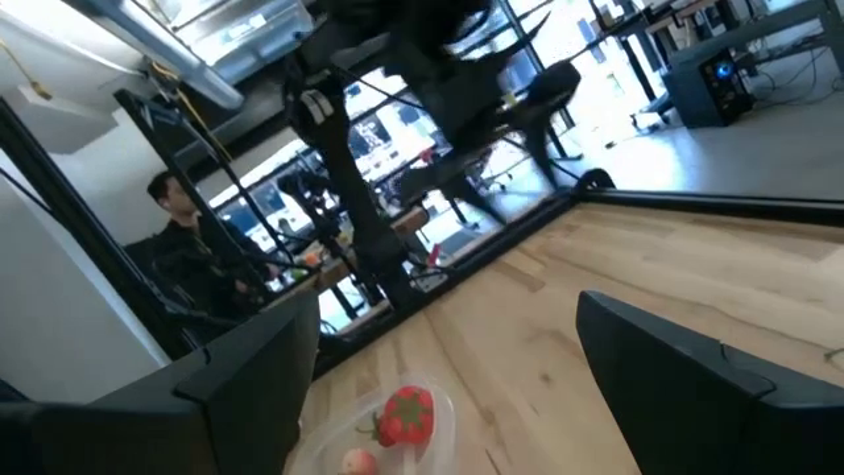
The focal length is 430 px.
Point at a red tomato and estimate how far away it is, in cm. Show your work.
Position in the image: (405, 422)
Edges: (406, 387), (406, 442)
Span in the image = 442 − 387 = 55 px
Actual span ≈ 5.0 cm
Distance = focal length × actual span / span in the image = 430 × 5.0 / 55 = 39.1 cm
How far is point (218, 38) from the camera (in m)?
3.29
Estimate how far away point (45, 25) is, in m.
2.53
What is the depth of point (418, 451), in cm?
39.8
